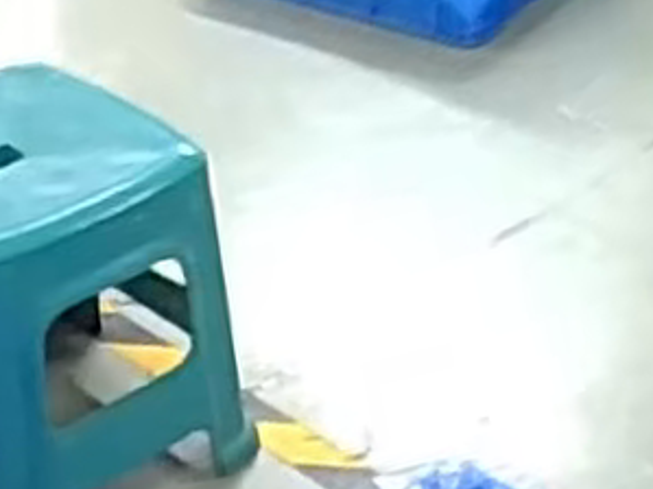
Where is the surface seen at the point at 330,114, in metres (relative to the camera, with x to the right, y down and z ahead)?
(0.005, -0.155, 1.824)

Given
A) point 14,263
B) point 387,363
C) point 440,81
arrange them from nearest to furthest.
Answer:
point 14,263, point 387,363, point 440,81

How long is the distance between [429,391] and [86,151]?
0.401 m

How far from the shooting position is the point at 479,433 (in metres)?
1.289

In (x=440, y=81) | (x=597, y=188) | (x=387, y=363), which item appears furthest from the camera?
(x=440, y=81)

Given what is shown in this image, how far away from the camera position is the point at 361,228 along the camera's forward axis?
152.9 centimetres

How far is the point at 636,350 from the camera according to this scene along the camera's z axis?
137.3 cm

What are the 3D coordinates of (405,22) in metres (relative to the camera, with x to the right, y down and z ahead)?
(0.099, -0.281, 1.956)

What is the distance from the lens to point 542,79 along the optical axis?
1.902 m

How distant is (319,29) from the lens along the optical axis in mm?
2032

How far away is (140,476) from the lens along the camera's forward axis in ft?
4.040

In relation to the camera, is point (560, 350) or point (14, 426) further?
point (560, 350)

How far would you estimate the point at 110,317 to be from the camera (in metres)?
1.364

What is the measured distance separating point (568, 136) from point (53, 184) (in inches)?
31.68

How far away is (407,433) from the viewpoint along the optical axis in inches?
50.55

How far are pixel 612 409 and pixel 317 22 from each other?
87.4cm

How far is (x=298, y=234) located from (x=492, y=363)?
0.822ft

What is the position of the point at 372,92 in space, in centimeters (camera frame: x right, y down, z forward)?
(5.6, -18.8, 190.0)

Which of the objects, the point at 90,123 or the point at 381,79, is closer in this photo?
the point at 90,123

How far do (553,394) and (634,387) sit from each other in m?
0.069

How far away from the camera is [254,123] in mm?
1768

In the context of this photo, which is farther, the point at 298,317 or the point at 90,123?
the point at 298,317

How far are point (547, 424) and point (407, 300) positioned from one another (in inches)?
8.34
